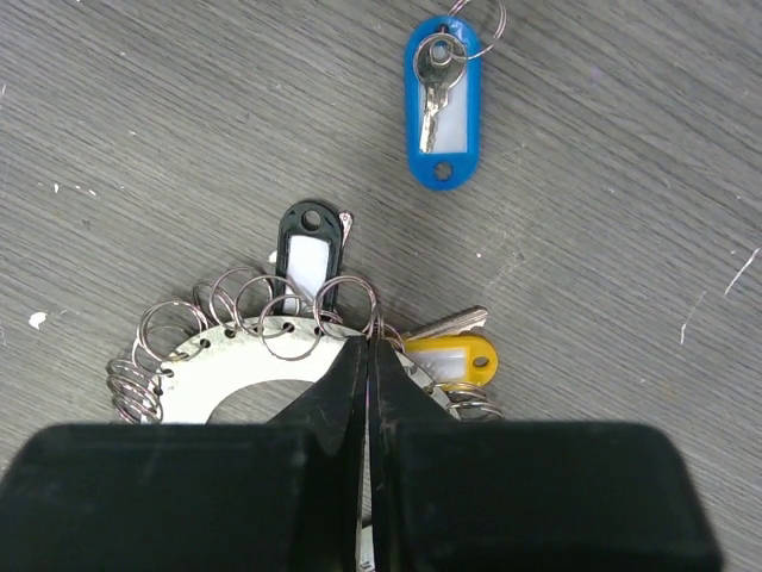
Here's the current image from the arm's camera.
Judging by the photo, is the plain silver key at (x=472, y=318) left of the gripper fingertips or right of them? -> right
Compare the blue-tagged key at (x=443, y=54) and the yellow-tagged key at (x=450, y=358): which one is closer to the gripper's fingertips? -> the yellow-tagged key
To drag the plain silver key at (x=472, y=318) across to the blue-tagged key at (x=443, y=54), does it go up or down in the image? -> up
